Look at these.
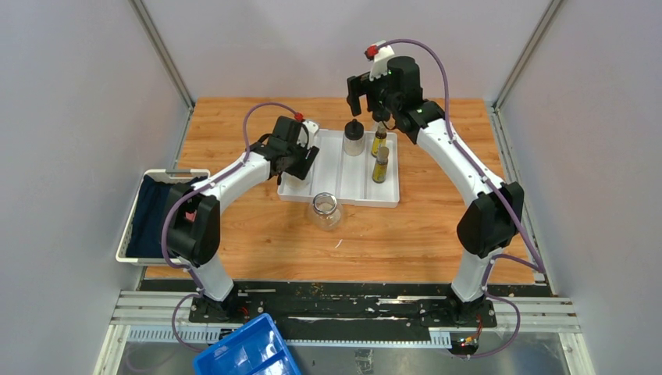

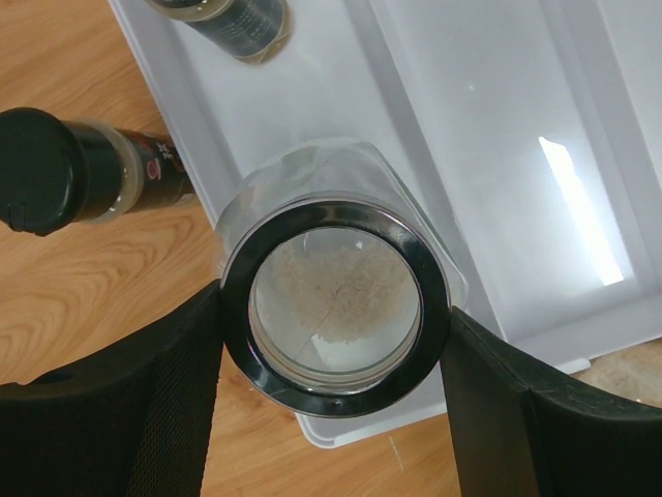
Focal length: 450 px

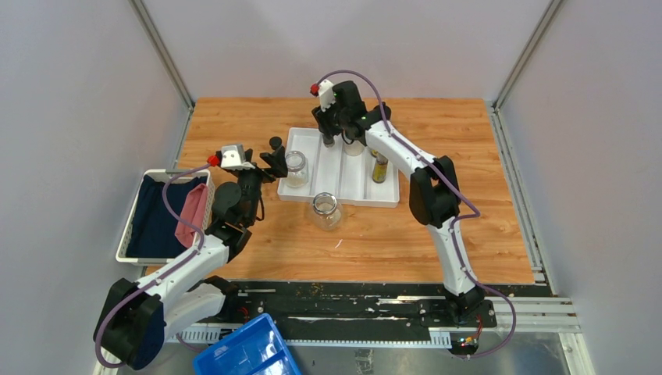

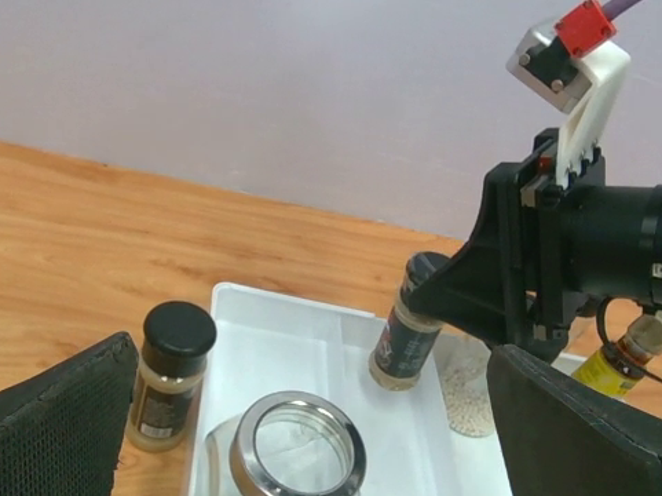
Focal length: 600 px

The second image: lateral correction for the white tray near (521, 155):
Right
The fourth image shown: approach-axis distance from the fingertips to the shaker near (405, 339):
14.7 cm
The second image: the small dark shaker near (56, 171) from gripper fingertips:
10.3 cm
